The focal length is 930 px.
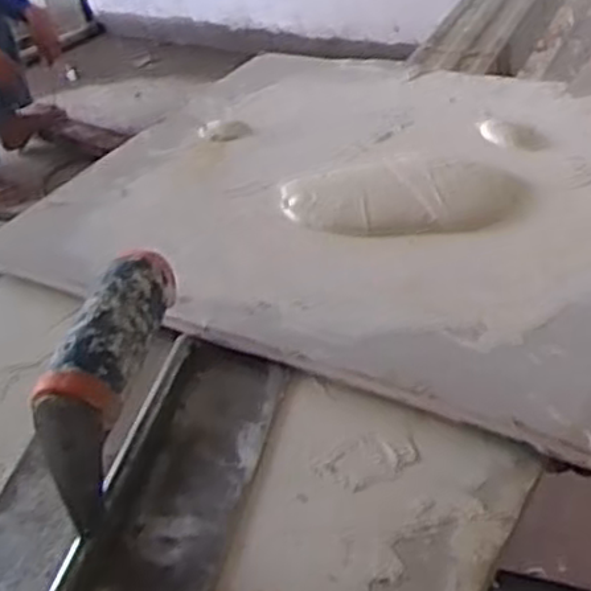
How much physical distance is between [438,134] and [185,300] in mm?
239

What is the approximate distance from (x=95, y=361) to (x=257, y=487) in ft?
0.325

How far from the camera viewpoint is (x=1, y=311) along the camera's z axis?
588mm

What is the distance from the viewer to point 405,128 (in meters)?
0.686

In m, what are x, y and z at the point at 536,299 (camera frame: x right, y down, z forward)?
(0.130, 0.002, 0.499)

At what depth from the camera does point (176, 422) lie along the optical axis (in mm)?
484

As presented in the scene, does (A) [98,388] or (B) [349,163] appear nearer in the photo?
(A) [98,388]

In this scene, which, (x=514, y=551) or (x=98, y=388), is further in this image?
(x=514, y=551)

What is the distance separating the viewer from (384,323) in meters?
0.497

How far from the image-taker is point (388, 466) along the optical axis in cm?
43.9

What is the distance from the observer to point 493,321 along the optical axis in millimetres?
486

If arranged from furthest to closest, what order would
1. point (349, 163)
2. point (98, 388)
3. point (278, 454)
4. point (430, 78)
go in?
point (430, 78)
point (349, 163)
point (278, 454)
point (98, 388)

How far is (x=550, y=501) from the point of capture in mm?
846

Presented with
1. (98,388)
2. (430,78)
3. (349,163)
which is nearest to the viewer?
(98,388)

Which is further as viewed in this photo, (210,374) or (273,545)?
(210,374)

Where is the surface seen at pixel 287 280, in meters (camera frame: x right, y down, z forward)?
(-0.004, -0.008, 0.543)

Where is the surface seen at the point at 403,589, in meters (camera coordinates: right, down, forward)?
(0.045, 0.123, 0.387)

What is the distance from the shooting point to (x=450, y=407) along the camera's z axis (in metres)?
0.444

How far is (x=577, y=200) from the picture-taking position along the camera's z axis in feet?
1.868

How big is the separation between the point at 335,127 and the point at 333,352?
267 millimetres

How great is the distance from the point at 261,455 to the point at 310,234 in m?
0.171

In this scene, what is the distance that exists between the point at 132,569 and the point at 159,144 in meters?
0.383

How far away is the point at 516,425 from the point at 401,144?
28.3cm
